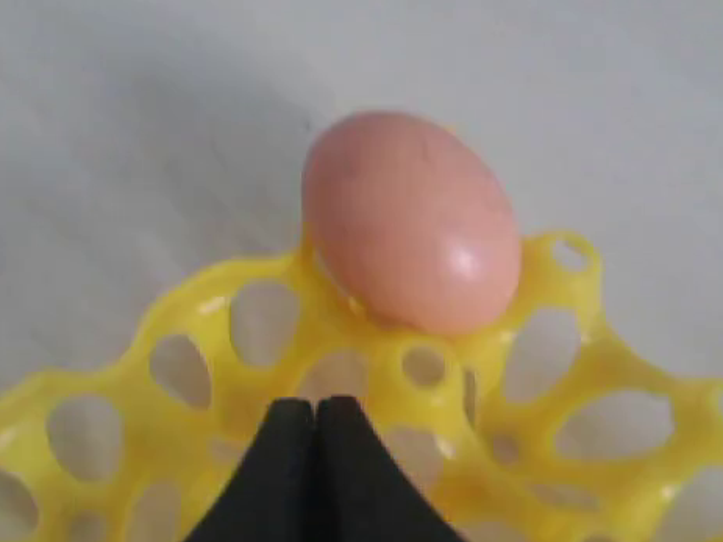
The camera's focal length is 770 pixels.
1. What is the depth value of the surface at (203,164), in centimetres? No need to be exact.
23
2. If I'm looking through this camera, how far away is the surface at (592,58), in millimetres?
281
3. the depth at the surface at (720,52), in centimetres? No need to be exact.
29
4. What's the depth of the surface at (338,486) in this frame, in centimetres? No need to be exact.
9
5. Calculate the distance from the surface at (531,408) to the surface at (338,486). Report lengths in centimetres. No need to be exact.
13
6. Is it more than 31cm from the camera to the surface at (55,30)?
no
